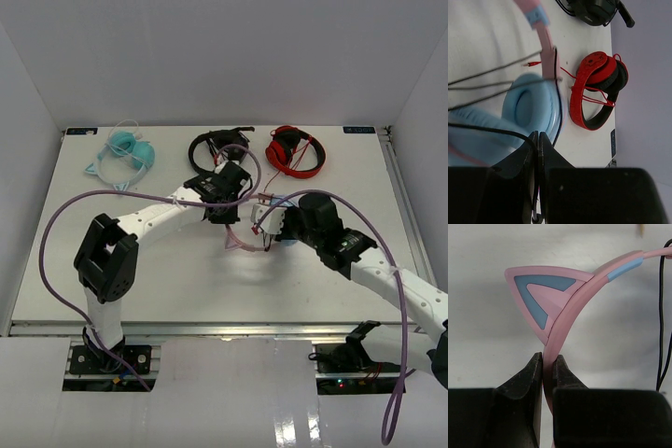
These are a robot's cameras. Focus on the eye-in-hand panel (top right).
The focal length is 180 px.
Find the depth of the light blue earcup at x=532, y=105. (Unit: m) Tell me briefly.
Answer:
About 0.198 meters.
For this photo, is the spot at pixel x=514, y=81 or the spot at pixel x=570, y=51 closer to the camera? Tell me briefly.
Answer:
Looks like the spot at pixel x=514, y=81.
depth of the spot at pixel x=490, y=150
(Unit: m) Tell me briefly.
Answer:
Around 0.176 meters.
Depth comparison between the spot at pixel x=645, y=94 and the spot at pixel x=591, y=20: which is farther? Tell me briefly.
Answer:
That's the spot at pixel x=645, y=94.
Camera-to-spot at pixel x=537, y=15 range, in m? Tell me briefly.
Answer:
Approximately 0.217 meters.
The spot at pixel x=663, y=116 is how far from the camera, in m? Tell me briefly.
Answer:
Maybe 0.542 meters.
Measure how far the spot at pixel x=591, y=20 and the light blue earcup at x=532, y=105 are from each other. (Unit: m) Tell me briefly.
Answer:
About 0.283 meters apart.
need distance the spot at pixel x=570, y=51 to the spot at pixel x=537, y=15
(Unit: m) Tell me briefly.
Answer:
~0.204 meters
